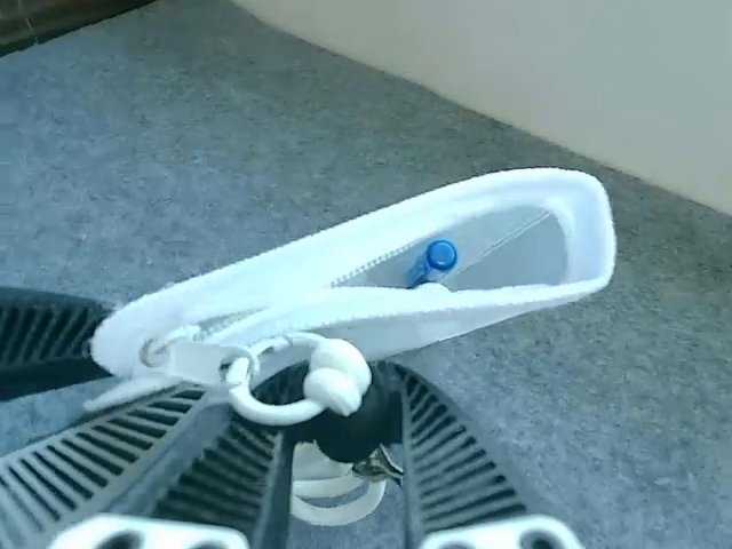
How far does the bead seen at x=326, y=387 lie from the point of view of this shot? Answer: approximately 4.0 in
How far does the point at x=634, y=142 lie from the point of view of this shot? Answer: approximately 17.4 in
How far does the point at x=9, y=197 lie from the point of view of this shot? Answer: approximately 14.7 in
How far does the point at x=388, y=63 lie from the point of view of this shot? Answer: approximately 21.6 in
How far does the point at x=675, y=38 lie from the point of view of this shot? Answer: approximately 14.9 in
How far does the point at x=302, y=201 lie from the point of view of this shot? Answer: approximately 15.5 in
